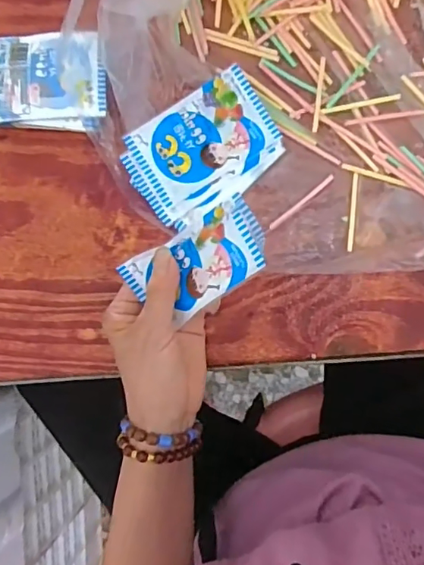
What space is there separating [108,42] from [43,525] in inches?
28.65

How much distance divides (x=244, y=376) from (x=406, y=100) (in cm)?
73.0

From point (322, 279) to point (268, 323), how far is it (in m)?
0.054

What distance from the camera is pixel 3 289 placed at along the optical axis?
1.409 ft

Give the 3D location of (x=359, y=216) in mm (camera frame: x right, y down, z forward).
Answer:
(114, -51, 401)

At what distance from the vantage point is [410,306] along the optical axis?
0.400m

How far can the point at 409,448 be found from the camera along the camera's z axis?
45.0cm

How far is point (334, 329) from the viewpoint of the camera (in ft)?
1.323

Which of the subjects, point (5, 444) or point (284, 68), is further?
point (5, 444)

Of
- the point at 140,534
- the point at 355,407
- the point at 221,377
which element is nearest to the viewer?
the point at 140,534

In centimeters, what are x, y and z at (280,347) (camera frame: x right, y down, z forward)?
(5.4, 5.1, 40.9)

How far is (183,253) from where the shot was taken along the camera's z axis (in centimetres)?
34.6

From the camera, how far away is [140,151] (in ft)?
1.279

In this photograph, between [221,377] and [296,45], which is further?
[221,377]

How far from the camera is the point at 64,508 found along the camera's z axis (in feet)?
2.822

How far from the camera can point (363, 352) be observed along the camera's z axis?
40.0 cm

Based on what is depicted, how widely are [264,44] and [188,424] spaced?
30.2 cm

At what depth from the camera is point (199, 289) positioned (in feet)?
1.107

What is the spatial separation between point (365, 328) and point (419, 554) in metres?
0.172

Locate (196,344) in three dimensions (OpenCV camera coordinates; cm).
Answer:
(-1.2, 4.7, 39.2)

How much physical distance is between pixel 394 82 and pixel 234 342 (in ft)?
0.784

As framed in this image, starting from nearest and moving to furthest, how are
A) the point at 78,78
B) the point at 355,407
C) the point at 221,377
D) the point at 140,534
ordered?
the point at 140,534 → the point at 78,78 → the point at 355,407 → the point at 221,377

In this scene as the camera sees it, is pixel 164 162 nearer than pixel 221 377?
Yes
